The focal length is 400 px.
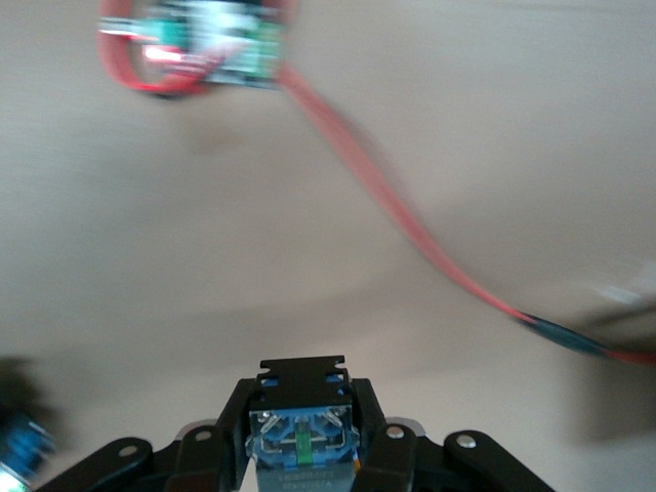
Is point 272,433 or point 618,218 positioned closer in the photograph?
point 272,433

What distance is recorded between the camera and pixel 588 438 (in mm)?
274

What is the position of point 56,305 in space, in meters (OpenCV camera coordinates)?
(-0.152, 0.031, 0.217)

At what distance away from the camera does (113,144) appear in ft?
0.610

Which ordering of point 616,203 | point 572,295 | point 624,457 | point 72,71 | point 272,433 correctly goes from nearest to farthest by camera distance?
point 272,433 → point 72,71 → point 616,203 → point 572,295 → point 624,457

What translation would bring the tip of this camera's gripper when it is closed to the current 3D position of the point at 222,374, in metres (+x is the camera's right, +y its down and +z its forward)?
(-0.055, 0.013, 0.076)

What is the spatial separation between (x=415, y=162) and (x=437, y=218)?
0.032m

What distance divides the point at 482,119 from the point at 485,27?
39 millimetres

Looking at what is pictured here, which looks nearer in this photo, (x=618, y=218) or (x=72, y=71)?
(x=72, y=71)

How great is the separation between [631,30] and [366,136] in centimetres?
12.7

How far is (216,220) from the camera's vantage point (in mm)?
203

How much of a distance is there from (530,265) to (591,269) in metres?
0.037

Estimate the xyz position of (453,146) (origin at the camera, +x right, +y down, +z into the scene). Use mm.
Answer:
(60, -51, 193)

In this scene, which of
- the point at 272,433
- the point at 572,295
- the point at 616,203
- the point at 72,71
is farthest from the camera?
the point at 572,295

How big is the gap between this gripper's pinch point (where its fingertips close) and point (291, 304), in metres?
0.068

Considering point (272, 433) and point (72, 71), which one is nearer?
point (272, 433)

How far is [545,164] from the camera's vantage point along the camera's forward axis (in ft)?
0.653

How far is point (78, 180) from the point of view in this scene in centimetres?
19.2

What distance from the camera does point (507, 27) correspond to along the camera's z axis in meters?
0.174

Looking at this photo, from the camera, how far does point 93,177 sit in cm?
19.2

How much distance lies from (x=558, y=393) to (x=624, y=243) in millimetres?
106

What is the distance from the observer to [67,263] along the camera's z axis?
0.683 feet

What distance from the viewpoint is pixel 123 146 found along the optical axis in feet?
0.612

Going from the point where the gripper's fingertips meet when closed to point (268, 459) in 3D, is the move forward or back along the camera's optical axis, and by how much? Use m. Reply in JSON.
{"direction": "back", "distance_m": 0.037}

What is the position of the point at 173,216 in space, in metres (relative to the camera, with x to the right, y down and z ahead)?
(-0.080, -0.017, 0.201)

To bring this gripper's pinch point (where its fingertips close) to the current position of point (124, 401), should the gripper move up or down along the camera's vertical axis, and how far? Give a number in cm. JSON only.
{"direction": "down", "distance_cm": 3.1}

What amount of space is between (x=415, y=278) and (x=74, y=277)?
0.185m
